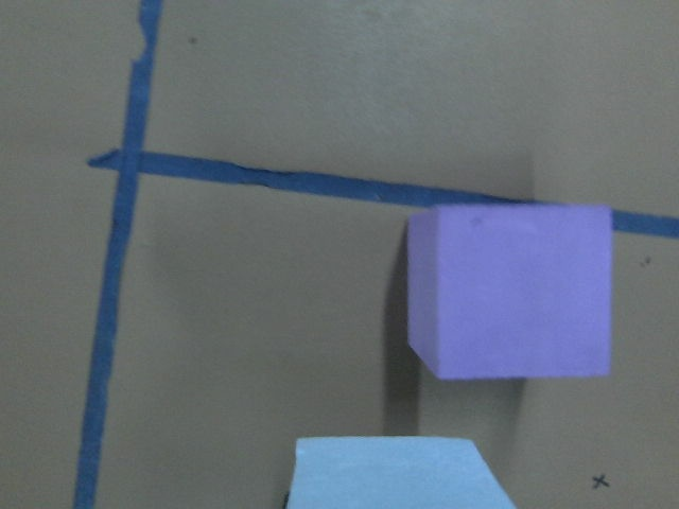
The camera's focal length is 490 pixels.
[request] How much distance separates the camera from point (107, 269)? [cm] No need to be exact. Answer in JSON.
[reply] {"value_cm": 22}
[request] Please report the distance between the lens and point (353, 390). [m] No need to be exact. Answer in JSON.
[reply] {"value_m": 0.23}
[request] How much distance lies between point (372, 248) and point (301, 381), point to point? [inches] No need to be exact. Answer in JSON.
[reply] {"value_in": 3}
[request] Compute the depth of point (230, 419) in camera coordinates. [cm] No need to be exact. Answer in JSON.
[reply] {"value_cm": 22}
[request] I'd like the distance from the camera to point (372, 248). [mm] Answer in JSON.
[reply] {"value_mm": 225}
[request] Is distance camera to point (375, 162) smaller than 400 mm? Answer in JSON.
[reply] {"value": true}
